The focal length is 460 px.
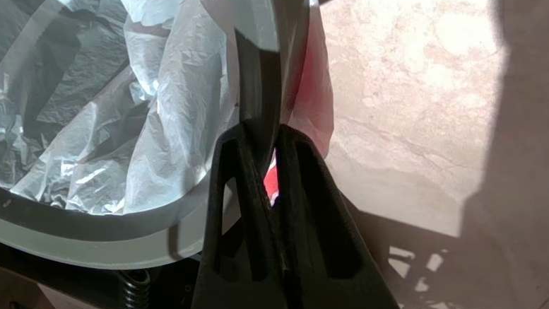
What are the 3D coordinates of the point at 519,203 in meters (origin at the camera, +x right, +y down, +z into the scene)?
(0.233, 0.048, 0.459)

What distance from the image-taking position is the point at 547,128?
0.396 metres

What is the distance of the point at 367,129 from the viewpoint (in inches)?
18.27

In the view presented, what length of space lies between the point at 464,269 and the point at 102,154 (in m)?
0.481

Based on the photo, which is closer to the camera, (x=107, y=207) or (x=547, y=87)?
(x=107, y=207)

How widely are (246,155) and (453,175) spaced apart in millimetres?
390

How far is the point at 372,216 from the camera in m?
0.537

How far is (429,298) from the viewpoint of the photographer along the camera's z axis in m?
0.611

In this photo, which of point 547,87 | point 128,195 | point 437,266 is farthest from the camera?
point 437,266

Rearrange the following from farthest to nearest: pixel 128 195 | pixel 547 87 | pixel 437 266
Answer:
pixel 437 266, pixel 547 87, pixel 128 195

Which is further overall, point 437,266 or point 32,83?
point 437,266

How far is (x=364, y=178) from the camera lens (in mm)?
507

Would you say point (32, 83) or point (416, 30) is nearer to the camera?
point (32, 83)

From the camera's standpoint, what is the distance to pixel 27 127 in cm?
20.9

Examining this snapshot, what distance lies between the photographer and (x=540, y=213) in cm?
45.9

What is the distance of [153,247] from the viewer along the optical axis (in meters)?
0.176

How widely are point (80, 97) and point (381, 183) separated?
0.360 meters

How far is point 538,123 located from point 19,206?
1.278 ft

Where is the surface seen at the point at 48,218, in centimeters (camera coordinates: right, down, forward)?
(-10.3, 2.9, 19.8)

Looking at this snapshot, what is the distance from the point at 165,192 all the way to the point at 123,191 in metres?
0.024

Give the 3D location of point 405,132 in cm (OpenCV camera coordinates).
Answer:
(12.3, -2.1, 45.0)

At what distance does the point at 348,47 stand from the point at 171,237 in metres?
0.286

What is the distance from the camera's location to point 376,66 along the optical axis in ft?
1.352
